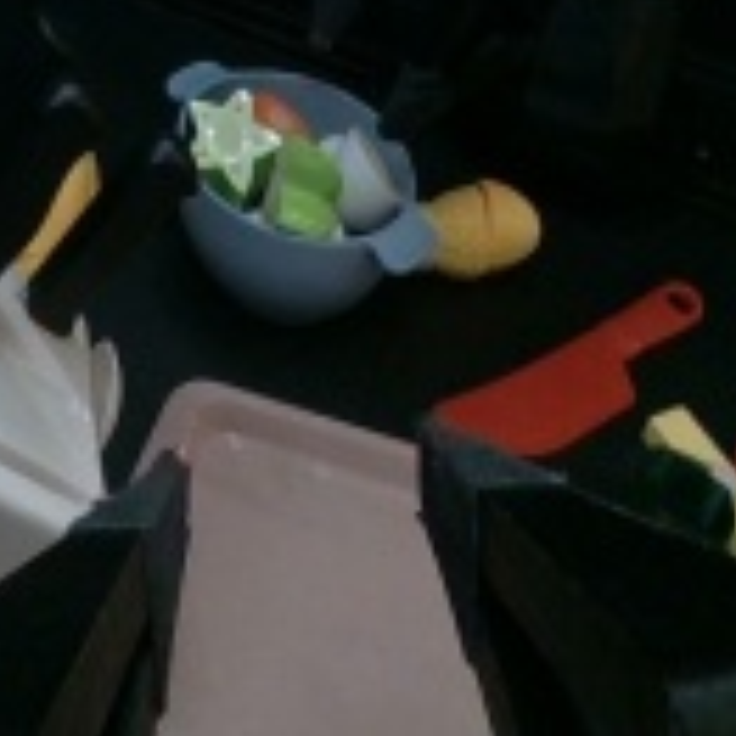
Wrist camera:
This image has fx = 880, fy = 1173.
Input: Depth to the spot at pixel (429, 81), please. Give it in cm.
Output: approx. 44.4cm
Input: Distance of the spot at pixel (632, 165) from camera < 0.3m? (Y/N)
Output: N
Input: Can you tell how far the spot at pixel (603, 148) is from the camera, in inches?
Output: approx. 25.6in
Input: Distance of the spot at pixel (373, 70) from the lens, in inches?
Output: approx. 27.3in
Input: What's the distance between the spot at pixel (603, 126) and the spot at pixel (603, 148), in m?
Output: approx. 0.020m
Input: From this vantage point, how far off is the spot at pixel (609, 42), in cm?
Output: approx. 61.3cm
